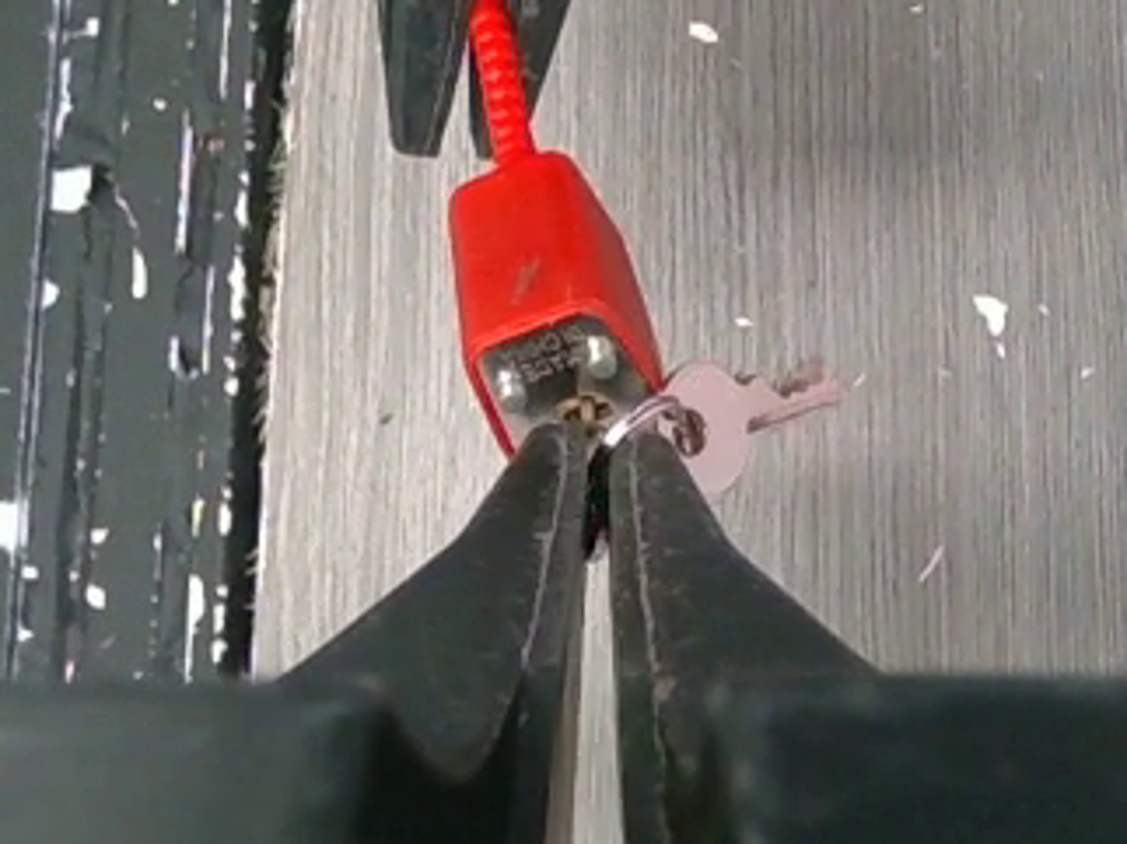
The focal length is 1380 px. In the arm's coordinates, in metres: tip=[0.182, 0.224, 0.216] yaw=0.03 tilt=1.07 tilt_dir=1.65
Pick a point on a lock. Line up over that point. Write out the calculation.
Lock: pixel (540, 278)
Going straight down, the gripper lands at: (687, 520)
Offset right in the image ≈ -0.005 m
Offset up in the image ≈ 0.019 m
Image right, in the arm's axes = (cos(yaw), sin(yaw)) = (cos(0.03), sin(0.03)) = (1.000, 0.030)
Image up, in the arm's axes = (-sin(yaw), cos(yaw)) = (-0.030, 1.000)
Move = offset right × image right + offset up × image up = -0.005 × (1.000, 0.030) + 0.019 × (-0.030, 1.000) = (-0.006, 0.019) m
Target = tip + move = (0.182, 0.224) + (-0.006, 0.019) = (0.176, 0.243) m
Distance to move = √((-0.006)² + 0.019²) = 0.01992 m
Lined up before moving (within 0.02 m)? 0.01992 < 0.02, so yes
